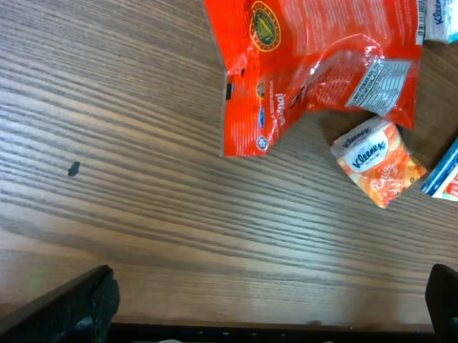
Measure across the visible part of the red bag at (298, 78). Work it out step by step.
True span ≈ 12.5 cm
Endpoints: (227, 78), (417, 78)
Apparent span = 417 − 227 = 190 px
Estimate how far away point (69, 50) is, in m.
0.181
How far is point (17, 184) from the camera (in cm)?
21.3
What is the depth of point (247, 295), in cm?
33.6
